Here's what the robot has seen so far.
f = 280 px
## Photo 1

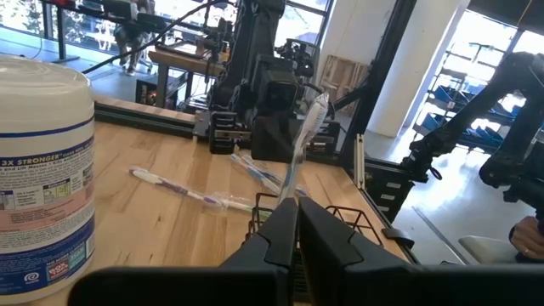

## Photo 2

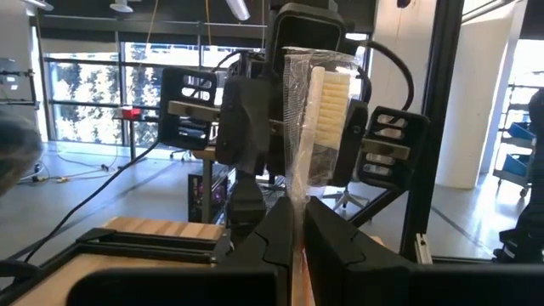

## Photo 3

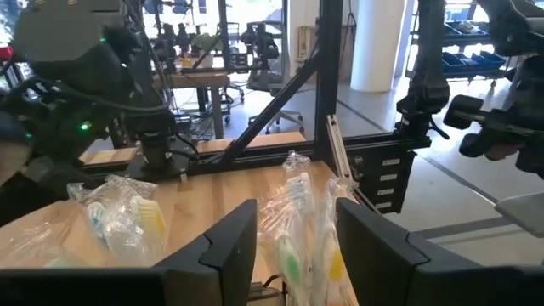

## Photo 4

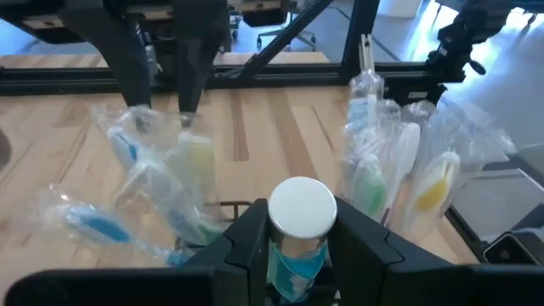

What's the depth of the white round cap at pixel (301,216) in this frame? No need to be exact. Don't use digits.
Nine centimetres
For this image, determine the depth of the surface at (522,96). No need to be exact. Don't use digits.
Two hundred forty-four centimetres
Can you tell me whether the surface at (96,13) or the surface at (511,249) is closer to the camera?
The surface at (96,13)
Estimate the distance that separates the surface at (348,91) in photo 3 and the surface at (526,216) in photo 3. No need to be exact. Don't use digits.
Four hundred eight centimetres
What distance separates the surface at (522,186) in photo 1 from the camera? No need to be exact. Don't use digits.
Fifty-nine centimetres
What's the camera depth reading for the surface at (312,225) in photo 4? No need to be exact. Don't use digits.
Nine centimetres
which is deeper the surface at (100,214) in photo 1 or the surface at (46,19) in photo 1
The surface at (46,19) in photo 1
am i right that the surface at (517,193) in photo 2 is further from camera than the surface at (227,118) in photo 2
Yes
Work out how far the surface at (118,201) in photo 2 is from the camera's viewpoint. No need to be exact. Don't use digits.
Two hundred eighty-three centimetres
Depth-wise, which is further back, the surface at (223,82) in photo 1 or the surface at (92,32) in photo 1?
The surface at (92,32) in photo 1
